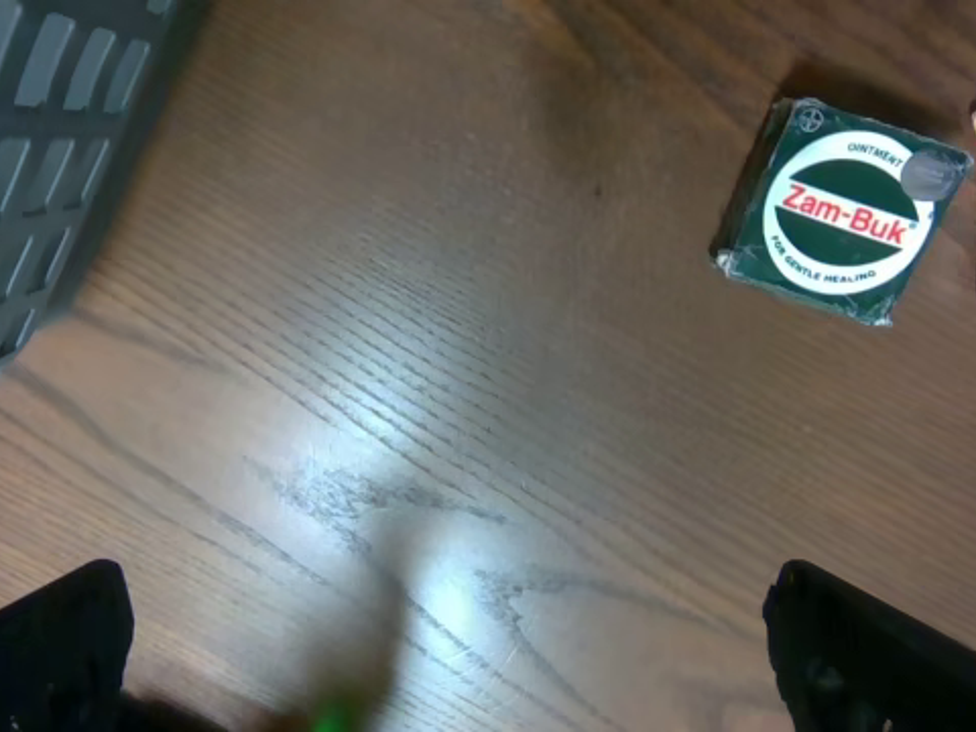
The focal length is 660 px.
Give me the width of the dark green Zam-Buk tin near (846, 196), please. Answer in a sentence.
=> A gripper closing on the dark green Zam-Buk tin near (846, 196) needs an opening of about 6.5 centimetres.
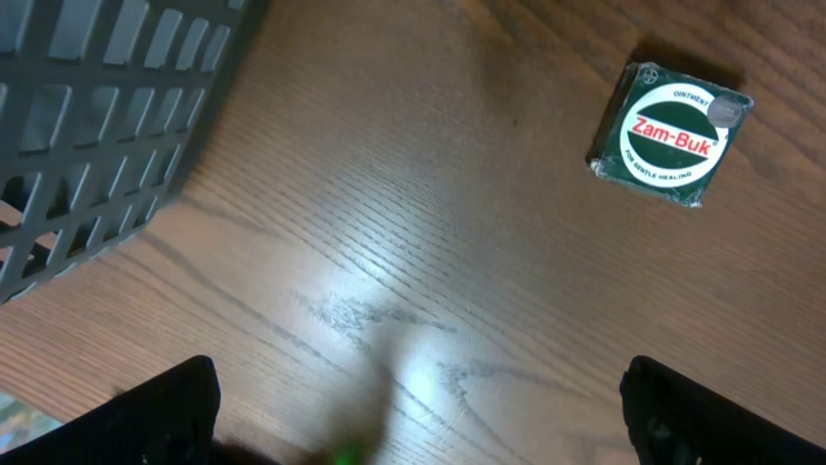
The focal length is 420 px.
Give me the width of the dark green Zam-Buk box near (664, 144), please. Answer in a sentence.
=> A gripper closing on the dark green Zam-Buk box near (664, 144) needs an opening of about 6.4 centimetres.
